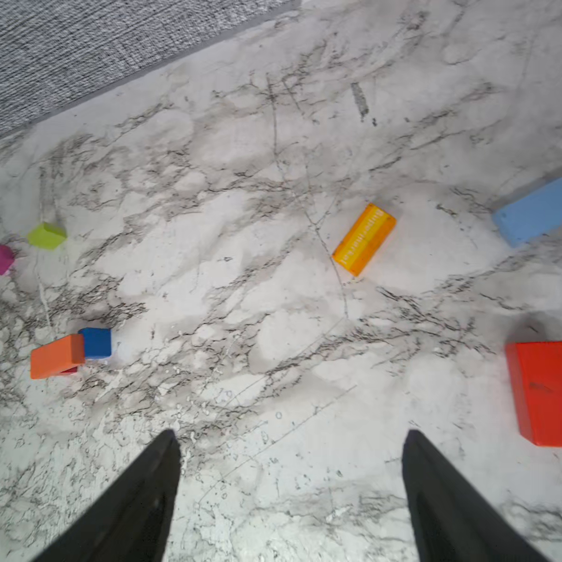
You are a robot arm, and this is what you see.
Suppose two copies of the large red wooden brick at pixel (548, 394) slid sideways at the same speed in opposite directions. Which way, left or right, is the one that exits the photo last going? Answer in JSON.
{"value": "left"}

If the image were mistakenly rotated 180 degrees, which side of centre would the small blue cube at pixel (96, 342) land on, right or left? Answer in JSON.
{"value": "right"}

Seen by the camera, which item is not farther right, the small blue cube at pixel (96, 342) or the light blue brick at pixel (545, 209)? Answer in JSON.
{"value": "the small blue cube"}

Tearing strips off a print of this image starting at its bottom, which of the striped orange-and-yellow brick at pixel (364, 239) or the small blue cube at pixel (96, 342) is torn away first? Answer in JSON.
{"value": "the small blue cube"}

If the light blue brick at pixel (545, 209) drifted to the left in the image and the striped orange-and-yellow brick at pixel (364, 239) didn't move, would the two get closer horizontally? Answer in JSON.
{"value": "yes"}

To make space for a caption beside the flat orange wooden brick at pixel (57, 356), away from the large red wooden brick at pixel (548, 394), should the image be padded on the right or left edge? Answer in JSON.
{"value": "left"}

